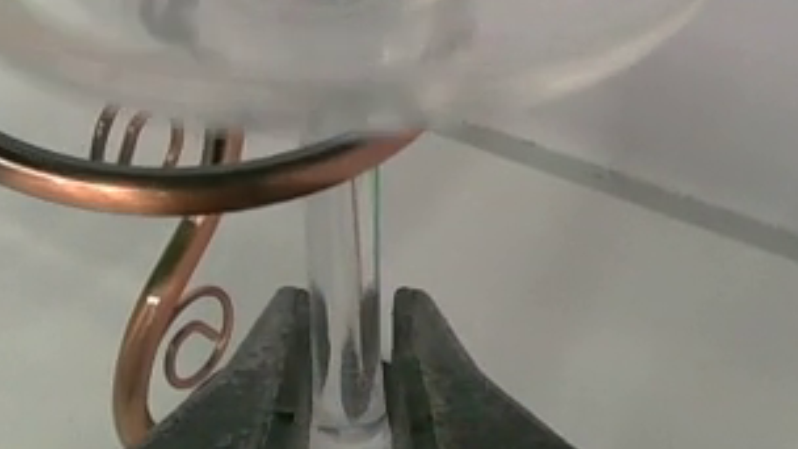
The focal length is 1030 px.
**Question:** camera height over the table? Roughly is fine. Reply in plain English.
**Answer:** The camera is at 38cm.

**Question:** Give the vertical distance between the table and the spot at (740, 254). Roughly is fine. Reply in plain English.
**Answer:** It's 0cm up.

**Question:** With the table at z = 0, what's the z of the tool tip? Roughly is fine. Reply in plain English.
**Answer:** The tips are 27cm up.

